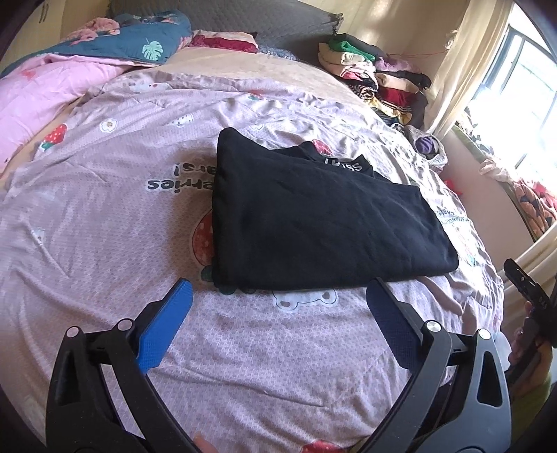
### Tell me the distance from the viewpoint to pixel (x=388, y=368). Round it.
7 inches

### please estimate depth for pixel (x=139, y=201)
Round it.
8 inches

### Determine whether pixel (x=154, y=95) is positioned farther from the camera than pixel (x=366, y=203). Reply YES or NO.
YES

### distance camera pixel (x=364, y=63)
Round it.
48 inches

